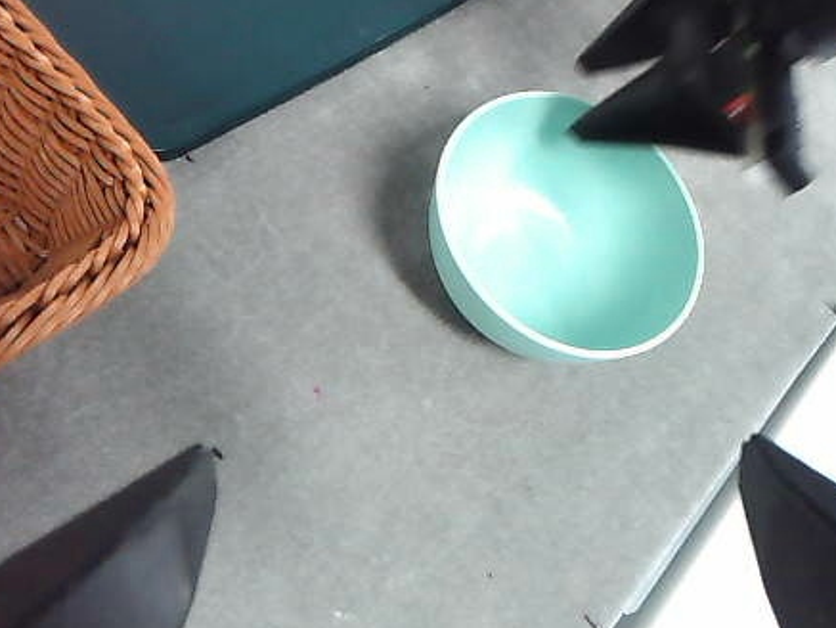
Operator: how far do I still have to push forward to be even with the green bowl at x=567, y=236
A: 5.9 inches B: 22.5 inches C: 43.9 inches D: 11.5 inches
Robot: D
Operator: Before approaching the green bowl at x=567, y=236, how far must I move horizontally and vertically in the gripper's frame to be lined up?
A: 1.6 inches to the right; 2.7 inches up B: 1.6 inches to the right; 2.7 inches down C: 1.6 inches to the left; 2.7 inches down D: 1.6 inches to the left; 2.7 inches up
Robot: B
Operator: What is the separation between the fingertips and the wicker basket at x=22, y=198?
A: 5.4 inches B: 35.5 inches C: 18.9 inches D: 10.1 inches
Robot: D
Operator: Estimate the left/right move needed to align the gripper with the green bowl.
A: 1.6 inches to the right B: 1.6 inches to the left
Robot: A
